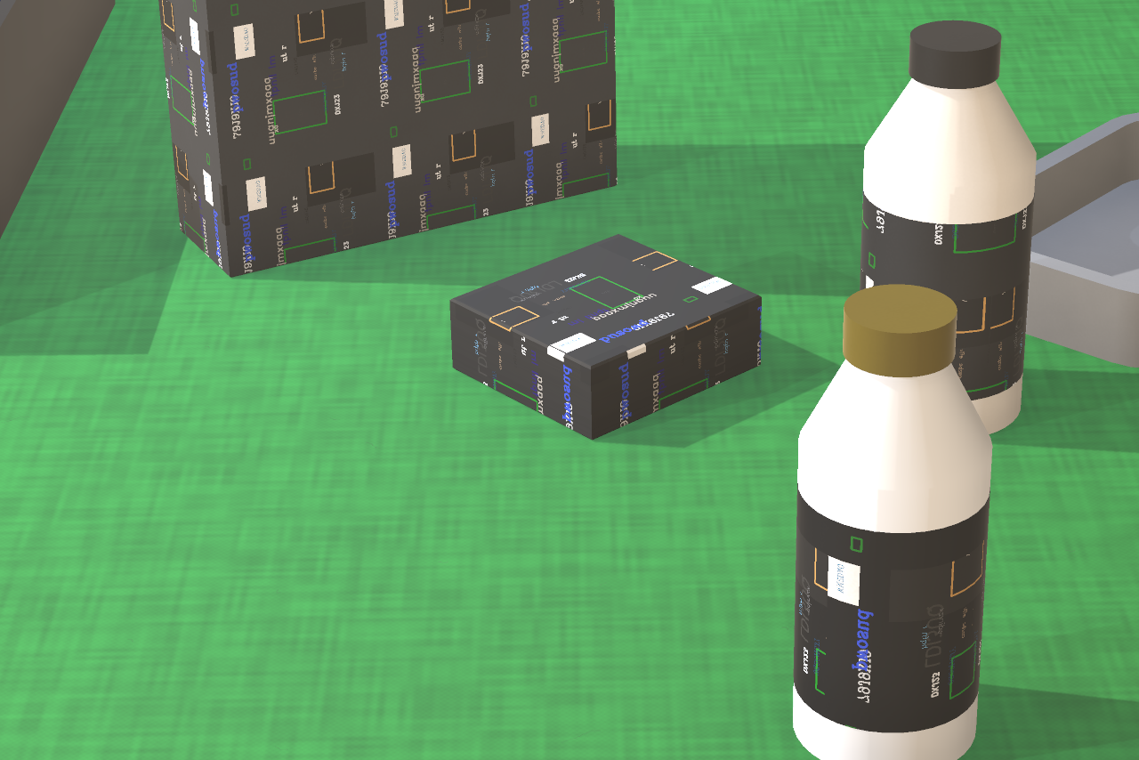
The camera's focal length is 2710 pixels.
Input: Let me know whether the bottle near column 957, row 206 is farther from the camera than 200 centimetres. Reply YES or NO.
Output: NO
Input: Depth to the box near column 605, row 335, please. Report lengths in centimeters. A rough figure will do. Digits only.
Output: 95
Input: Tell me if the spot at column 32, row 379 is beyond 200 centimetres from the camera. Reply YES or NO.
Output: NO
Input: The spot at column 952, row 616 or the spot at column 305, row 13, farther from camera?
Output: spot at column 305, row 13
